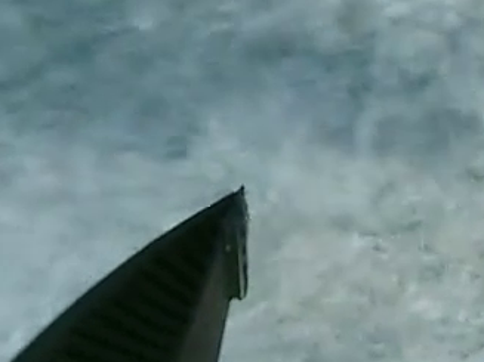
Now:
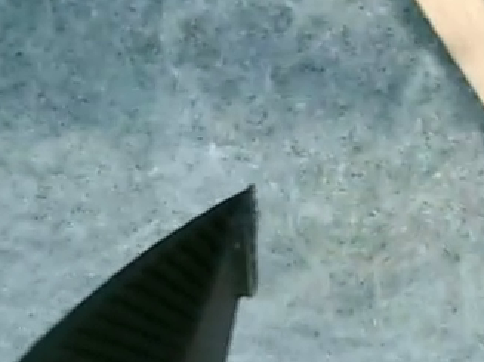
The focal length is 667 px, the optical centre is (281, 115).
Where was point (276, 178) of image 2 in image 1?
[413, 259]
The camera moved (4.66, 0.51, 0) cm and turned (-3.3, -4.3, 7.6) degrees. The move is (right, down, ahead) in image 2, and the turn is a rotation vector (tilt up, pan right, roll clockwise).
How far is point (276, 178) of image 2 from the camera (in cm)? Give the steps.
In image 1: (413, 259)
Lens distortion: small
Without the rotation = (413, 259) rotated by (3.3, 4.3, -7.6) degrees = (480, 200)
Shift in x = 480 − 276 = 204 px
Pixels from centre = 480 − 281 = 199 px
Depth = (focal length × move right − pixels from centre × move ahead) ÷ shift = (667 × 4.66 − 199 × 0) ÷ 204 = (3108.22 − 0) ÷ 204 = 3108.22 ÷ 204 = 15.2 cm
